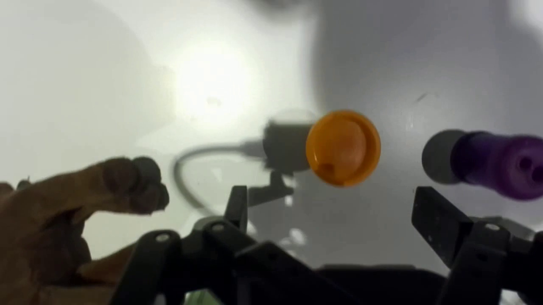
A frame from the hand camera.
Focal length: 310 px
<question>The orange tub at [342, 148] width? Round it.</question>
<answer>2 inches.</answer>
<question>Report the depth value at the plush at [55, 212]. Round it.</question>
<answer>9 inches.</answer>
